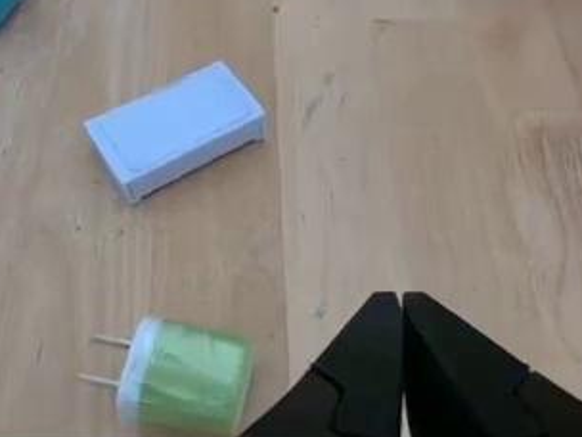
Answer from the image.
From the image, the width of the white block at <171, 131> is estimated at 36 millimeters.
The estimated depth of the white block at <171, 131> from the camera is 237 millimeters.
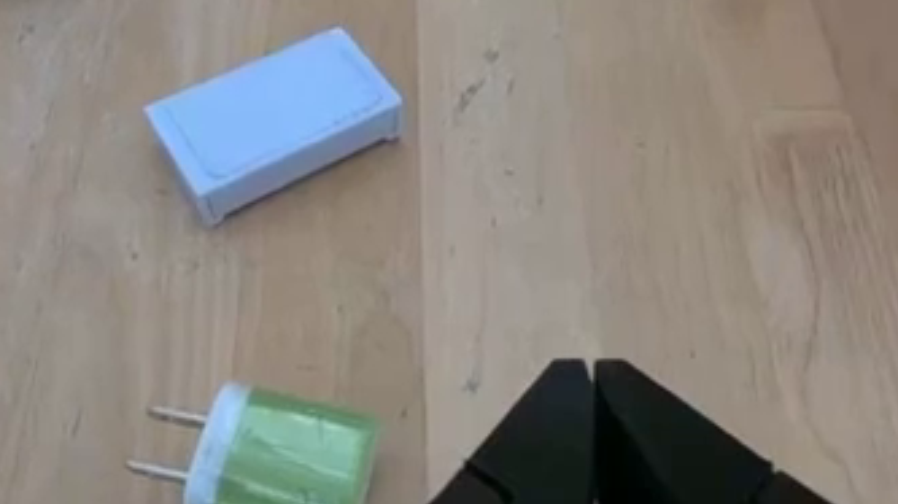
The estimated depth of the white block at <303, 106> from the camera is 241 millimeters.
